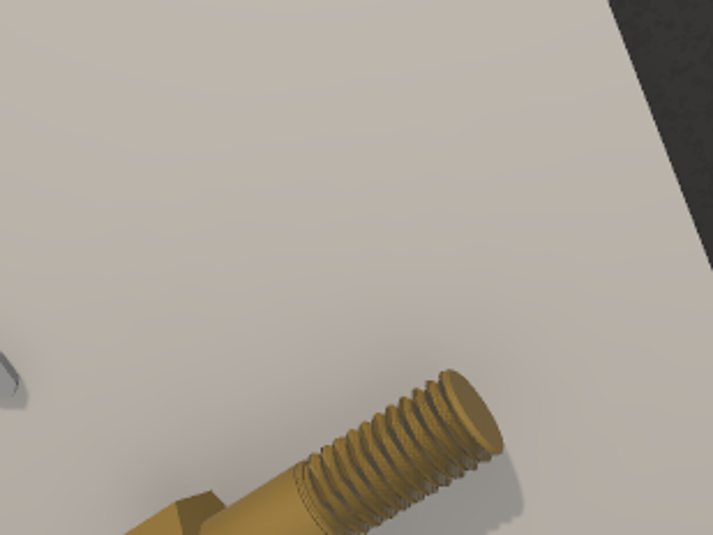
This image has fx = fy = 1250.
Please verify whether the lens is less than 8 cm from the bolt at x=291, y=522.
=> No.
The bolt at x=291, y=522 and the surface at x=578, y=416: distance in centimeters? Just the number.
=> 3.8
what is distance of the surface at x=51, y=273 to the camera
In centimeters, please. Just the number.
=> 15.3
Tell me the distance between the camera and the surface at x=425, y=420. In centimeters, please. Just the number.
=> 14.5
